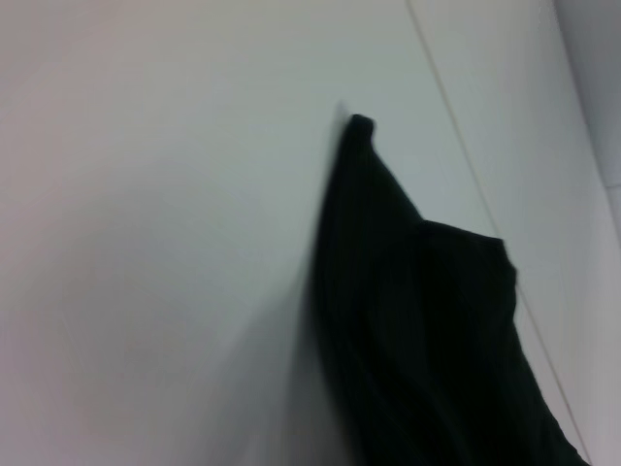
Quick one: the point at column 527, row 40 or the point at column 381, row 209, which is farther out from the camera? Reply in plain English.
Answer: Measured from the camera, the farther of the point at column 381, row 209 and the point at column 527, row 40 is the point at column 527, row 40.
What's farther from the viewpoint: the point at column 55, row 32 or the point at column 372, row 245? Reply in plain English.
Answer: Comparing the point at column 372, row 245 and the point at column 55, row 32, the more distant object is the point at column 372, row 245.
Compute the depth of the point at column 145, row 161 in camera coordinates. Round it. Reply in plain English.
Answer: Along the camera's viewing axis, the point at column 145, row 161 is 16 cm out.
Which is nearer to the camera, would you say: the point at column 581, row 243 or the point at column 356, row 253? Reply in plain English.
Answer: Of the point at column 581, row 243 and the point at column 356, row 253, the shallower in depth is the point at column 356, row 253.
